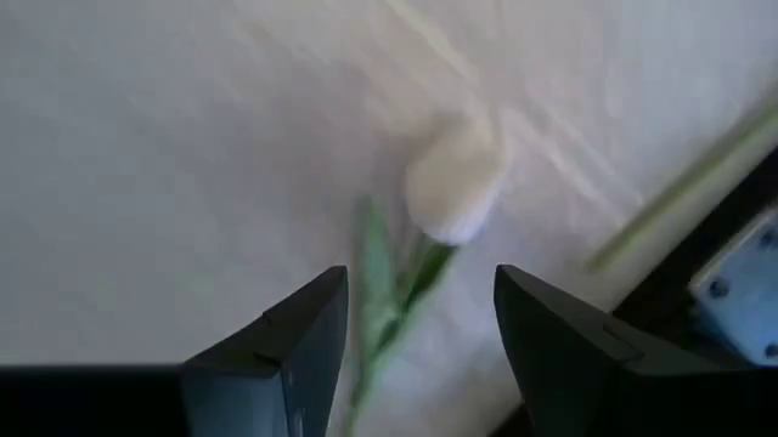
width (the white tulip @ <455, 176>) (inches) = 1.6
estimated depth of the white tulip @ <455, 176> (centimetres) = 17.2
